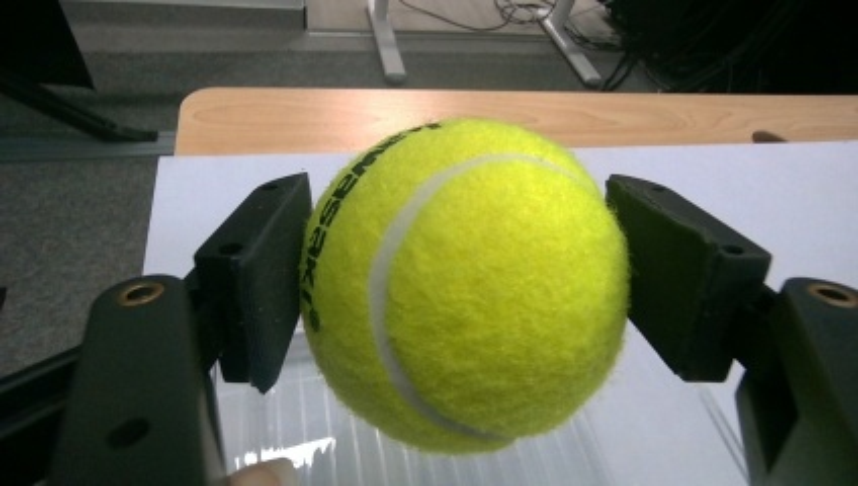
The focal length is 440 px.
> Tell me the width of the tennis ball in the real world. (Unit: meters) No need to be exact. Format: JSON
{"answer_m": 0.05}
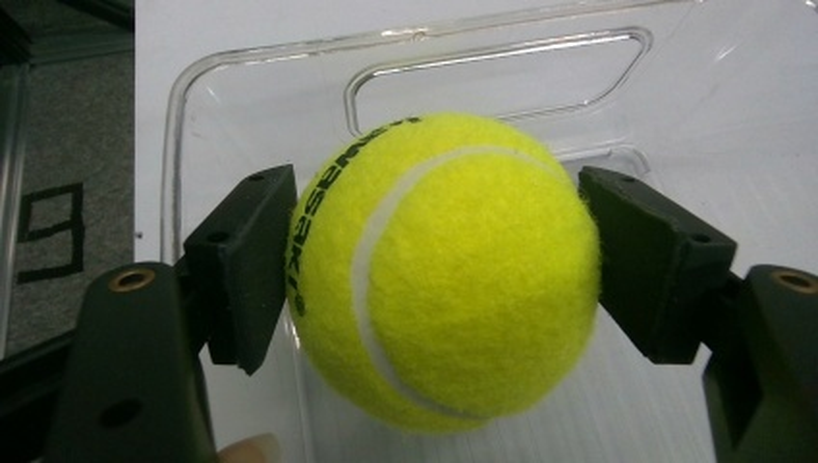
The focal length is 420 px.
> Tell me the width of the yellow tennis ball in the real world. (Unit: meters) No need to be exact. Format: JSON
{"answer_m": 0.05}
